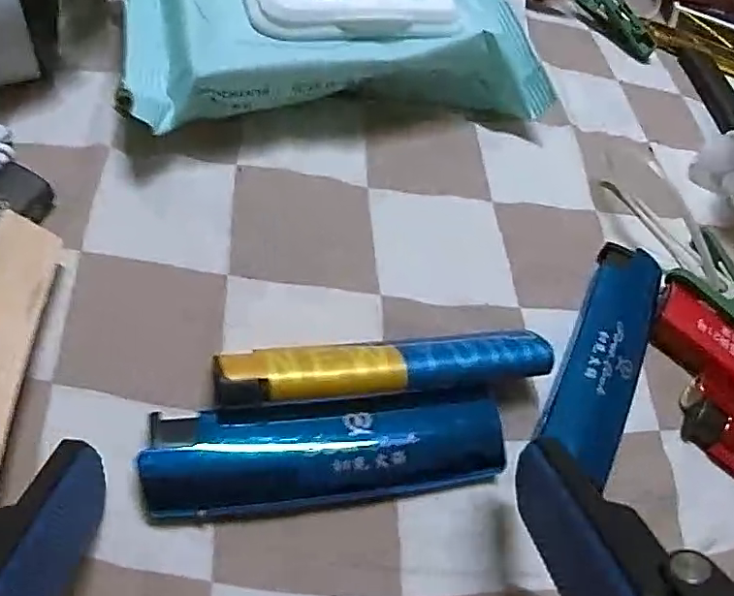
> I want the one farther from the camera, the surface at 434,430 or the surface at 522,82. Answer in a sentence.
Ranking the surface at 434,430 and the surface at 522,82 by depth, the farther comes out as the surface at 522,82.
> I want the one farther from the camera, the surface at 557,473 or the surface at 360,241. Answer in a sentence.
Ranking the surface at 557,473 and the surface at 360,241 by depth, the farther comes out as the surface at 360,241.
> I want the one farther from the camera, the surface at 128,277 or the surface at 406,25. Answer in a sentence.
Ranking the surface at 128,277 and the surface at 406,25 by depth, the farther comes out as the surface at 406,25.
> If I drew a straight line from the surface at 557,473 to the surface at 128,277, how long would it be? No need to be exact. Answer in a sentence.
The segment joining the surface at 557,473 and the surface at 128,277 has a length of 4 inches.
